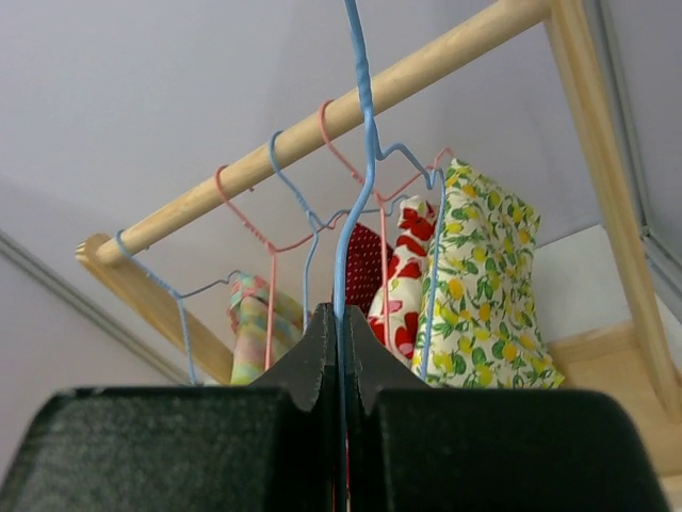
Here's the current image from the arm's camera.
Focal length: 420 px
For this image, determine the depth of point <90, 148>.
The camera is 78.0 centimetres from point <90, 148>.
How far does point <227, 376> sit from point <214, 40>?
52.1 centimetres
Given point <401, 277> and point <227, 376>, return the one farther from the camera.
The more distant is point <227, 376>.
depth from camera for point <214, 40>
66.2 centimetres from the camera.
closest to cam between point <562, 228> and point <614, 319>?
Going with point <614, 319>.
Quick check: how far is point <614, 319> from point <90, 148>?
Roughly 98.5 centimetres in a straight line.
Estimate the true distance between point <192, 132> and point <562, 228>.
Roughly 76.0 centimetres in a straight line.
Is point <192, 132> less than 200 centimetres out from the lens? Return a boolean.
True
